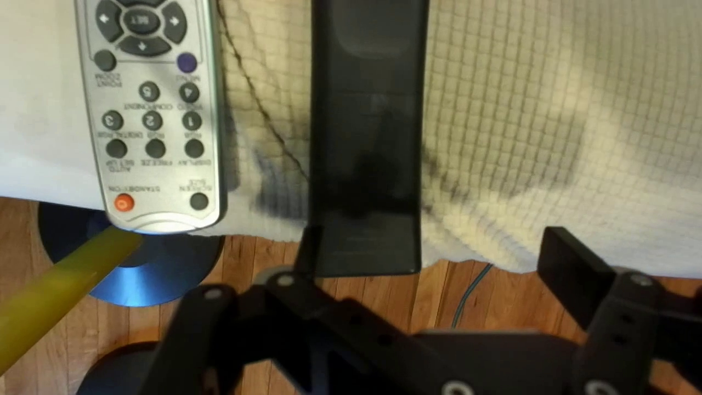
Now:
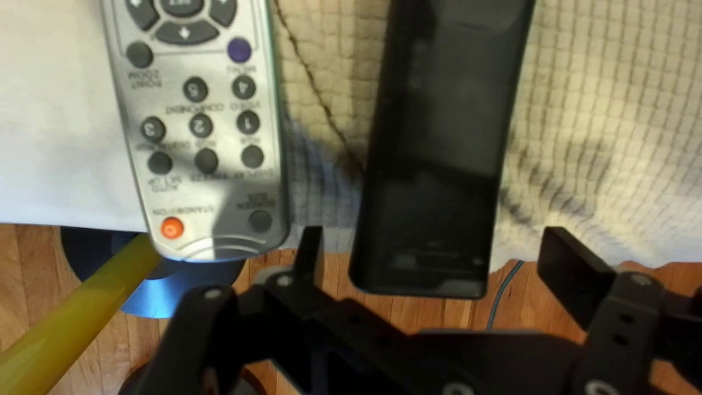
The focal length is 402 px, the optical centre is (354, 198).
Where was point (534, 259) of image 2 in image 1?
[455, 258]
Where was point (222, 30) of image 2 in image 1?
[174, 46]
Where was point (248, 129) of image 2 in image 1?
[191, 126]
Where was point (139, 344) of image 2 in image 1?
[108, 331]
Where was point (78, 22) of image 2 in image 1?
[57, 28]
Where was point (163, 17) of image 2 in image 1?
[126, 33]
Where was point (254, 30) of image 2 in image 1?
[200, 47]
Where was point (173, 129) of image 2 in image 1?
[129, 121]
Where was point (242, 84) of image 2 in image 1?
[188, 90]
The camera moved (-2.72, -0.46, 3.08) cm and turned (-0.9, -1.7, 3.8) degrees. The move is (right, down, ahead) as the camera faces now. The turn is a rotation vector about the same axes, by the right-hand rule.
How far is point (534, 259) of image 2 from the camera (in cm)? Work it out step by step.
Match in image 1: (455, 258)
Lens distortion: small
Without the rotation = (455, 258) rotated by (0.9, 1.7, -3.8) degrees = (471, 245)
Shift in x = 471 − 534 = -63 px
Pixels from centre = 471 − 354 = 117 px
Depth = (focal length × move right − pixels from centre × move ahead) ÷ shift = (402 × (-2.72) − 117 × 3.08) ÷ (-63) = (-1093.44 − 360.36) ÷ (-63) = -1453.8 ÷ (-63) = 23.1 cm
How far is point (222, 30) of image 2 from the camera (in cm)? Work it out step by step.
Match in image 1: (174, 46)
Lens distortion: small
Without the rotation = (174, 46) rotated by (0.9, 1.7, -3.8) degrees = (177, 53)
Shift in x = 177 − 222 = -45 px
Pixels from centre = 177 − 354 = -177 px
Depth = (focal length × move right − pixels from centre × move ahead) ÷ shift = (402 × (-2.72) − (-177) × 3.08) ÷ (-45) = (-1093.44 − (-545.16)) ÷ (-45) = -548.28 ÷ (-45) = 12.2 cm
